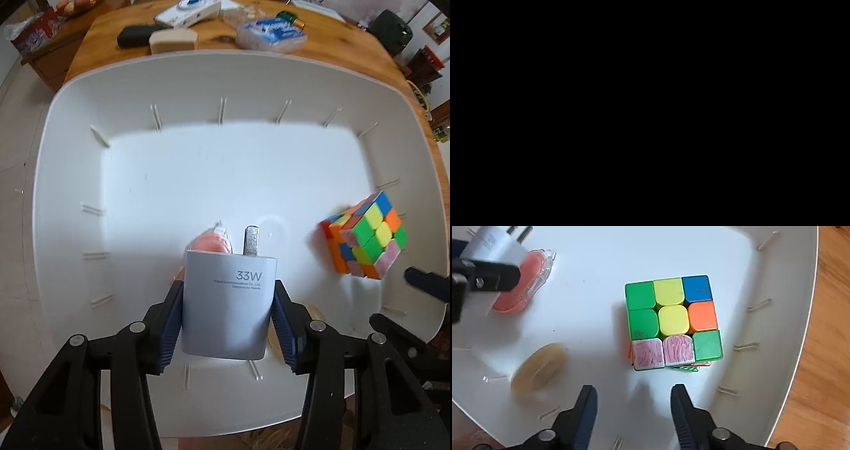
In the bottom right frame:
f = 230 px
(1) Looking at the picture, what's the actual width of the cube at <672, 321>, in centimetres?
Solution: Something like 1.7 centimeters.
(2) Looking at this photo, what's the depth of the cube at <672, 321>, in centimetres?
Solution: Somewhere near 13.2 centimeters.
